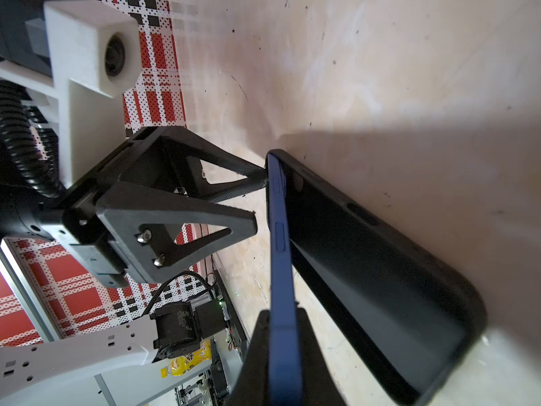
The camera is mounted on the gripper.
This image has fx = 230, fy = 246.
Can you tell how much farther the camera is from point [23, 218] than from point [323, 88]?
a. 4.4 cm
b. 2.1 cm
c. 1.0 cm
a
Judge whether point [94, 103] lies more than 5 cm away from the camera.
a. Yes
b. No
a
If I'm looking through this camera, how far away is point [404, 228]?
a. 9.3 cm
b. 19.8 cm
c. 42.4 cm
a
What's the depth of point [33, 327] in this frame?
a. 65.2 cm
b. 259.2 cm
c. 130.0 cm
a
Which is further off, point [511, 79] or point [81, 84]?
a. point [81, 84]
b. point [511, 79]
a
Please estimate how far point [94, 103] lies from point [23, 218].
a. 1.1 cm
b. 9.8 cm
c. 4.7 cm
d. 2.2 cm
b
